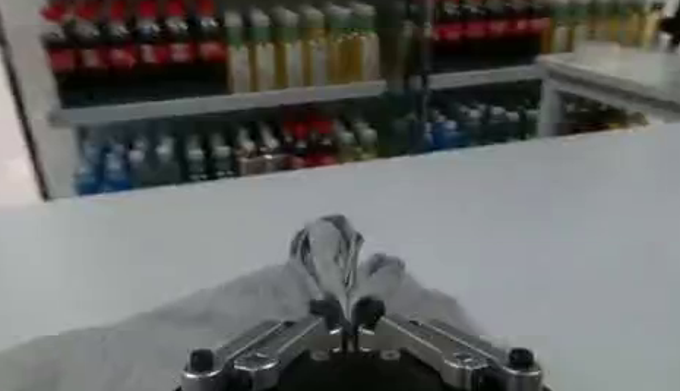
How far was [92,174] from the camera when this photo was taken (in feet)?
4.07

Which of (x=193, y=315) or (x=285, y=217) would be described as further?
(x=285, y=217)

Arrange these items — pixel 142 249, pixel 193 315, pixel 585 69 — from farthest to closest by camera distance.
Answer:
pixel 585 69 > pixel 142 249 > pixel 193 315

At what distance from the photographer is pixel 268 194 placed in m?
0.54

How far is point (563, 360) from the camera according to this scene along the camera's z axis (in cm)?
30.7

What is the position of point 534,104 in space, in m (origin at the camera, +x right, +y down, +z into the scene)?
(0.646, -0.303, 1.635)

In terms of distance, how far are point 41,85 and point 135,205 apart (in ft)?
2.75

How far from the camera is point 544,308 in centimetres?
35.4

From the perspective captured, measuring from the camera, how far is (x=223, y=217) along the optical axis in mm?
487

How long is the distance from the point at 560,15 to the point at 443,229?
4.268 feet

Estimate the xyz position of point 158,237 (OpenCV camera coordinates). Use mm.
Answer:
(-173, 40, 451)

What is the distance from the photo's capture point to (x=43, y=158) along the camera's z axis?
111.3 cm

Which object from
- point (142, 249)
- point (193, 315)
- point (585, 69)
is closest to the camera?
point (193, 315)

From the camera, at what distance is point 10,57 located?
1005 millimetres

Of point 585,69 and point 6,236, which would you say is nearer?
point 6,236

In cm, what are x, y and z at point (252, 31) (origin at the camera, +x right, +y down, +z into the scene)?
(-23.2, -43.0, 125.3)

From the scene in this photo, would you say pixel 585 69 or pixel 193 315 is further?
pixel 585 69

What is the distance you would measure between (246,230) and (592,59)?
110.6cm

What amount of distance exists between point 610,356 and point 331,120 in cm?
125.1

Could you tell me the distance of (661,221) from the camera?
46.8 cm

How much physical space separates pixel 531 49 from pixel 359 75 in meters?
0.57

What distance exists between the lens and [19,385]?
0.27 m

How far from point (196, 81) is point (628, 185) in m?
1.04
